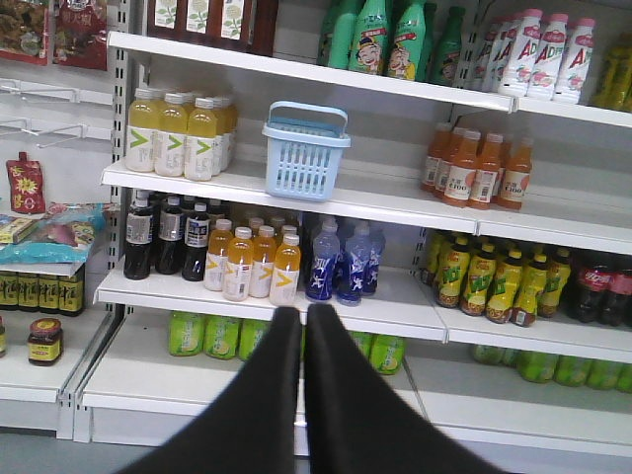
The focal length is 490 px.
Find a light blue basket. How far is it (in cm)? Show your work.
Position in the image: (296, 168)
Opposite edges: (267, 147), (342, 157)
Apparent span = sqrt((342 - 267)^2 + (157 - 147)^2) = 76 px
Physical span ≈ 16.9 cm
Distance = focal length * physical span / apparent span = 490 * 16.9 / 76 = 109.0 cm
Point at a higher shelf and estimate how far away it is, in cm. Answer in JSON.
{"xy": [394, 203], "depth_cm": 121.8}
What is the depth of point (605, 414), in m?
1.428
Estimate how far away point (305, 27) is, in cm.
133.5
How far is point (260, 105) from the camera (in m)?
1.416
